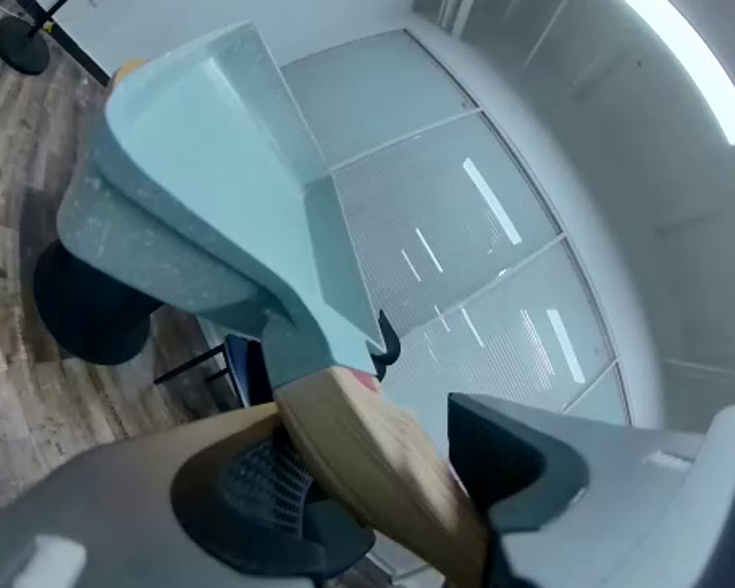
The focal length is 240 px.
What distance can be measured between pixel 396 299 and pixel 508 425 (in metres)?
1.291

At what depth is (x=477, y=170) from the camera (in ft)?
4.529

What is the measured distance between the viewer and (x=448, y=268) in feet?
4.428

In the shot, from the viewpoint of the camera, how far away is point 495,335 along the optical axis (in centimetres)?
132.8

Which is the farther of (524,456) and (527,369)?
(527,369)

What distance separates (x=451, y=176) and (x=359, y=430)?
161.6cm

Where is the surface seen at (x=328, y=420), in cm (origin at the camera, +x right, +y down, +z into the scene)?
(-1.1, 3.6, 6.6)

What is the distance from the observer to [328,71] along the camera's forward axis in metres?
1.412

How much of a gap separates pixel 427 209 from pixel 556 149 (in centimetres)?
125.2

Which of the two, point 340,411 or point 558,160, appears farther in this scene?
point 558,160

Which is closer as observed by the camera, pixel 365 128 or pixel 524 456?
pixel 524 456

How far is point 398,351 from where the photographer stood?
47.25 inches

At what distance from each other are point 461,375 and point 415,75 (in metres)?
2.134

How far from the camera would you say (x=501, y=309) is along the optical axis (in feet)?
4.377

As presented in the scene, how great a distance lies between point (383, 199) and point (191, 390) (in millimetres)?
1470

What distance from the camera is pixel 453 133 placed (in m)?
1.394

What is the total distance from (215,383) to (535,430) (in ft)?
5.178

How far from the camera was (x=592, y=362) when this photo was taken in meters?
1.313

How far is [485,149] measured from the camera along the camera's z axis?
1.388 m

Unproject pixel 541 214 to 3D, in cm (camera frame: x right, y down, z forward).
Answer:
(117.9, -54.3, 136.2)

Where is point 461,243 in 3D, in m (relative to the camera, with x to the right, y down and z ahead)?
(0.553, -0.302, 1.357)
